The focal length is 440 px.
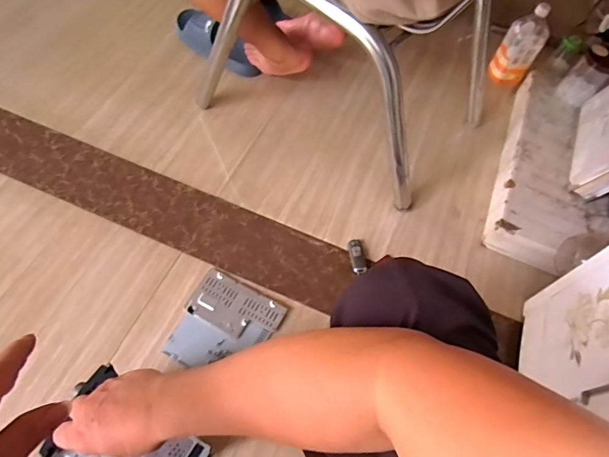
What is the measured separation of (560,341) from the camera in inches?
27.46

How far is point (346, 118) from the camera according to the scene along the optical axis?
113.1 centimetres

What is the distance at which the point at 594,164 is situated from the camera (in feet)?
3.065

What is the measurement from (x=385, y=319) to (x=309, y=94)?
908mm

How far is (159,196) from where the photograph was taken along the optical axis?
97.4 cm

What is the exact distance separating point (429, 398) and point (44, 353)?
0.732 m

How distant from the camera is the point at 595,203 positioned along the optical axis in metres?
0.964

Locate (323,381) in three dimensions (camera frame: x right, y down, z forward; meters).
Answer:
(0.013, 0.108, 0.308)

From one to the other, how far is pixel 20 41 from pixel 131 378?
50.97 inches

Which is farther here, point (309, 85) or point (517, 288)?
point (309, 85)

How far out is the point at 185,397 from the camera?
1.254 ft

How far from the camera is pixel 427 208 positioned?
1.020m

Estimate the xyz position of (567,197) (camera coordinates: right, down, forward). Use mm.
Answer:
(582, -68, 965)

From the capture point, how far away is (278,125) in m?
1.100

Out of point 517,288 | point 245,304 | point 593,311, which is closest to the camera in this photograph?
point 593,311

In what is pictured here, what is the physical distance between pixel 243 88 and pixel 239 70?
0.065 m

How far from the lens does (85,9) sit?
1.355 metres

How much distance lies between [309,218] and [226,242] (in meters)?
0.190

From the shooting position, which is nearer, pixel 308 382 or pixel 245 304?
pixel 308 382

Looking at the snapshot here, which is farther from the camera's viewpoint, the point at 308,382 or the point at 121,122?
the point at 121,122

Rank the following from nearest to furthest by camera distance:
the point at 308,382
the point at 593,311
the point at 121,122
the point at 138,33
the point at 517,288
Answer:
the point at 308,382 < the point at 593,311 < the point at 517,288 < the point at 121,122 < the point at 138,33

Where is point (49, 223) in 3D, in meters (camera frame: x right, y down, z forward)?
(-0.537, -0.010, 0.918)

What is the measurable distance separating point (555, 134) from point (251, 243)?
2.593 ft
